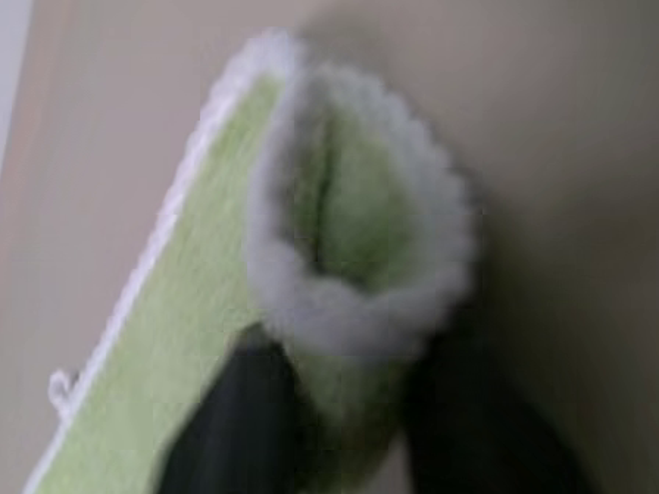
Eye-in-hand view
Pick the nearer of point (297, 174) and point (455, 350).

It looks like point (455, 350) is nearer.

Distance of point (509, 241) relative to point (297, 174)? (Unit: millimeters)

Best guess: 33 millimeters.

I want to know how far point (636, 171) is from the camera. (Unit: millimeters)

The camera is 77 millimeters from point (636, 171).

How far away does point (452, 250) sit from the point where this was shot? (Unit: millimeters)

That's 81 millimeters.

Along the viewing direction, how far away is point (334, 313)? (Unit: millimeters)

Depth: 72 millimeters.

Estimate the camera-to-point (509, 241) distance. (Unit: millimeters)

Around 84 millimeters.

